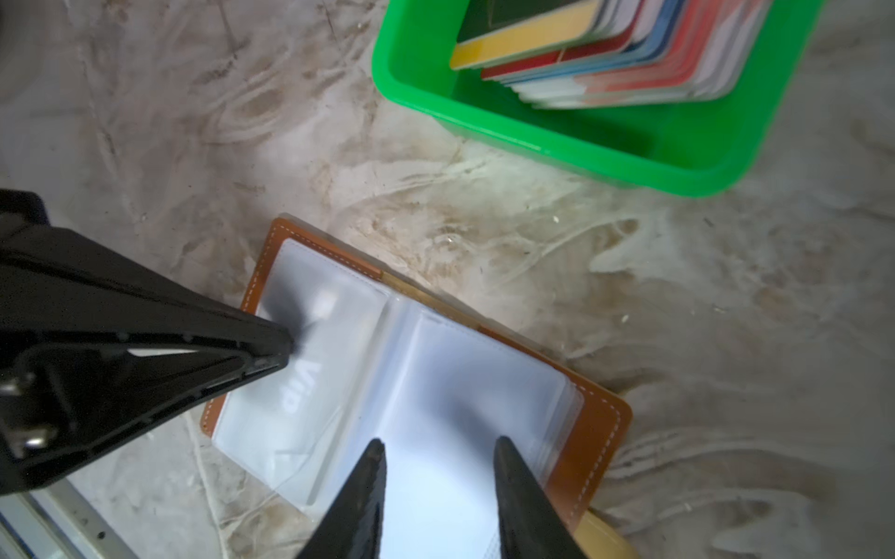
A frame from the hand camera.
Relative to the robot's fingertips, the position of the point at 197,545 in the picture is lower.
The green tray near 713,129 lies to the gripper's right.
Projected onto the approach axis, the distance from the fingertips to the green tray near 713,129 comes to 0.8 in.
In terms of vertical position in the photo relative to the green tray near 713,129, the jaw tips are further down.
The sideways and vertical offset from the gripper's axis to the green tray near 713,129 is 2.6 in to the right and 3.3 in up.
